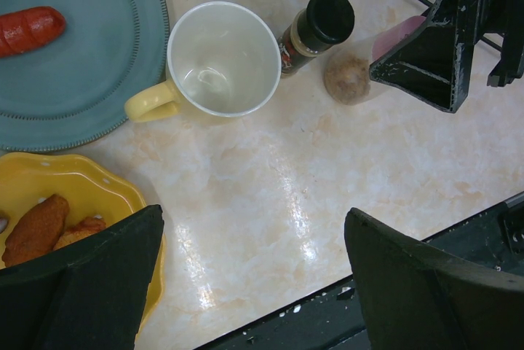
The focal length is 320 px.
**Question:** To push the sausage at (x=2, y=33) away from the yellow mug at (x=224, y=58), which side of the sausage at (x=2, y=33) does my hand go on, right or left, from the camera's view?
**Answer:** right

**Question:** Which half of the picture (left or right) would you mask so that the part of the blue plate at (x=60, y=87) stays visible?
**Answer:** right

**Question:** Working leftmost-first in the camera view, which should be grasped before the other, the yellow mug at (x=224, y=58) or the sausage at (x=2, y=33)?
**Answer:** the sausage

